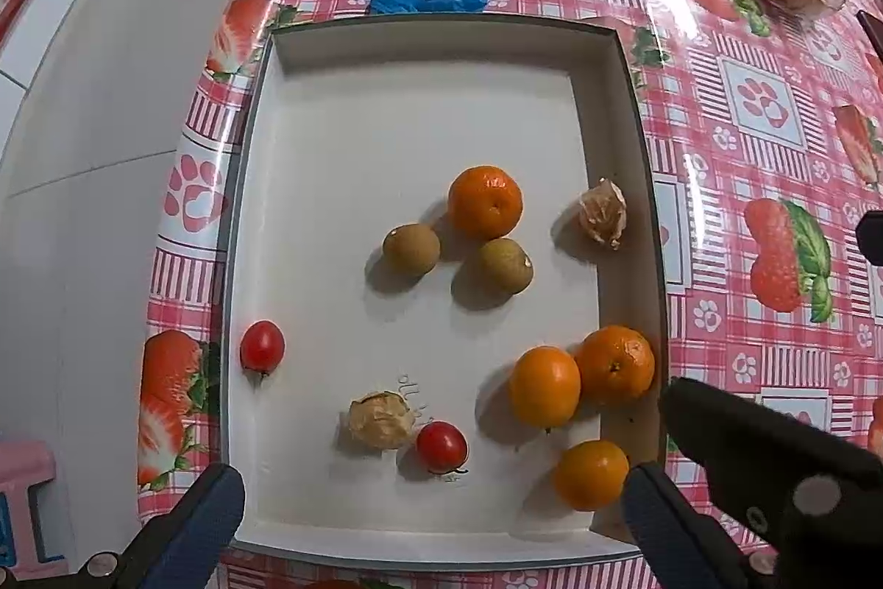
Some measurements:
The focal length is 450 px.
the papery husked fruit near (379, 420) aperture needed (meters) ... 0.032
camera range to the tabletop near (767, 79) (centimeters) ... 23.3
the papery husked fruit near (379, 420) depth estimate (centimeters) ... 19.7
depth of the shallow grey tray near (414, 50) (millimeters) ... 235
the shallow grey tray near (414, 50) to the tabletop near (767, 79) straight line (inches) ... 10.6
